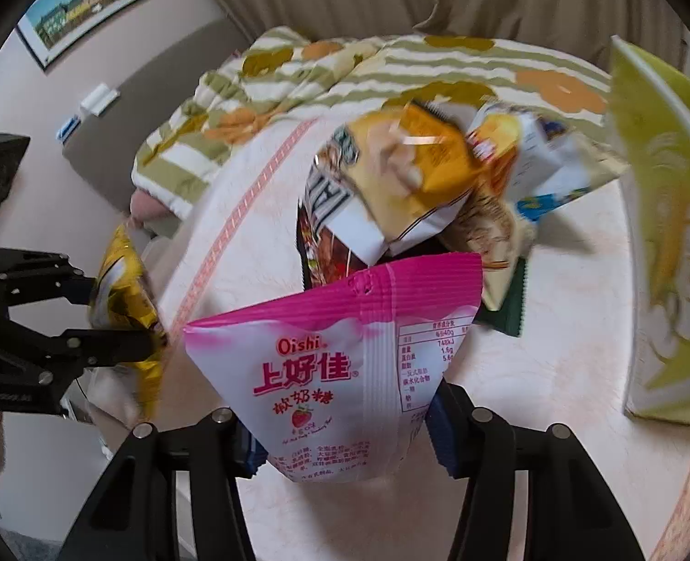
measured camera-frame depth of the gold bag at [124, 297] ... 120 millimeters
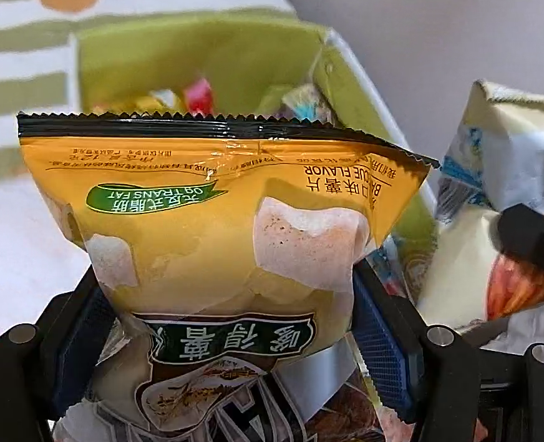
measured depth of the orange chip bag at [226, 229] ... 82 millimeters
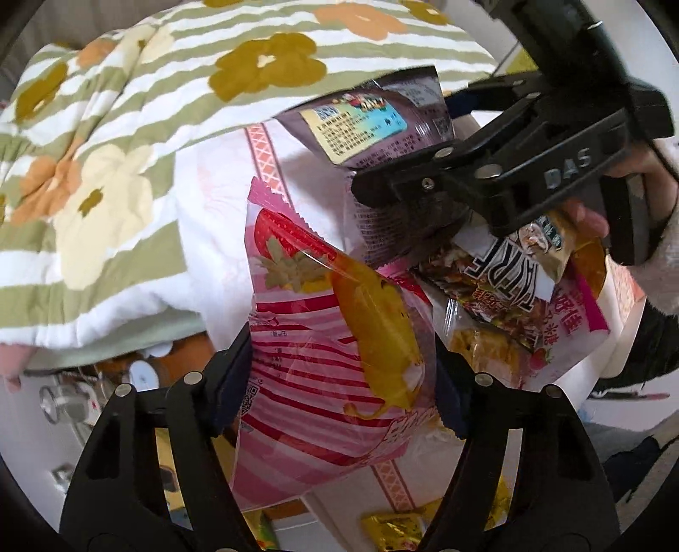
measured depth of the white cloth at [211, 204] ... 162 millimeters
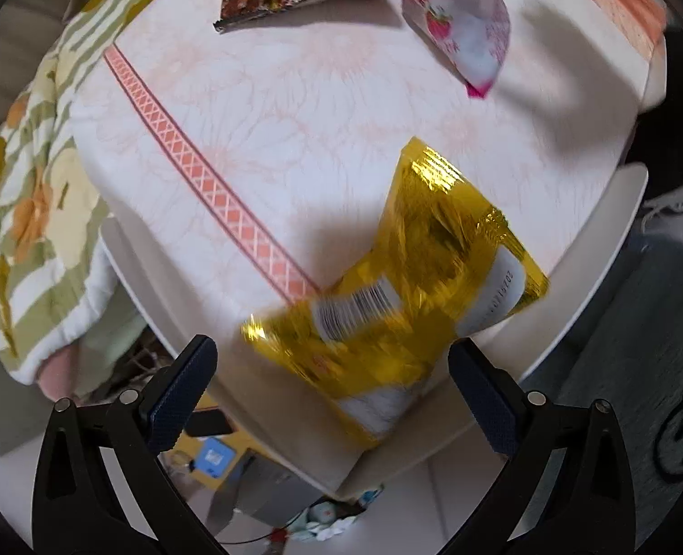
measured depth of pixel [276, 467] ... 516 millimeters
